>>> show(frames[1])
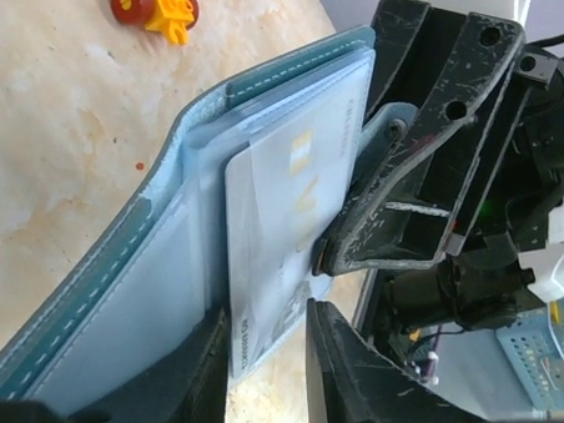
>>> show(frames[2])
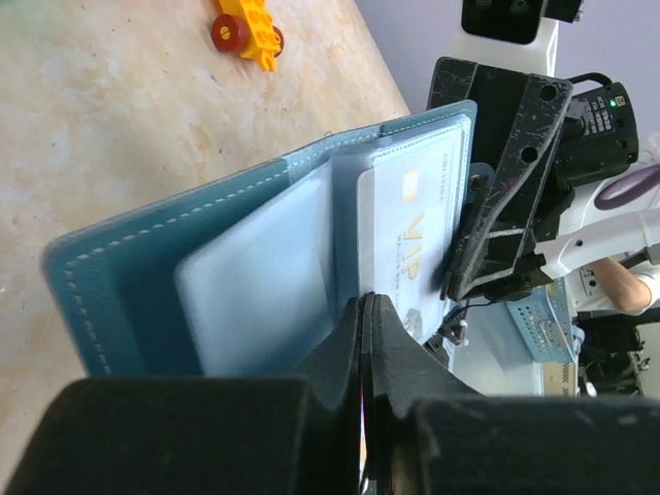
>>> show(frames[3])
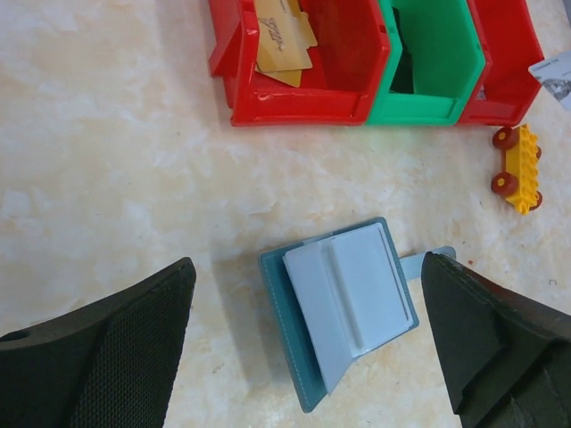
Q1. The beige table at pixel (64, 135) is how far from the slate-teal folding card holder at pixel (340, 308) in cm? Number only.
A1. 22.7

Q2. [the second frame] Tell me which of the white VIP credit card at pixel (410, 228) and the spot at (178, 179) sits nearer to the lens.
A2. white VIP credit card at pixel (410, 228)

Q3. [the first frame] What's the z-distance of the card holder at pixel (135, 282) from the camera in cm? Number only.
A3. 9.9

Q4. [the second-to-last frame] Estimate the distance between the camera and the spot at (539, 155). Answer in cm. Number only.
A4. 20.4

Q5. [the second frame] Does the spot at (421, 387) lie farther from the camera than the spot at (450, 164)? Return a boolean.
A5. False

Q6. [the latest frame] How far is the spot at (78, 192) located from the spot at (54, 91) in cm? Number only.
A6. 6.8

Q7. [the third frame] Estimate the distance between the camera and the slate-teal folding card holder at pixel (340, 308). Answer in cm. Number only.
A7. 30.2

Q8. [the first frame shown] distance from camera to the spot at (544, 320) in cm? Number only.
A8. 78.7

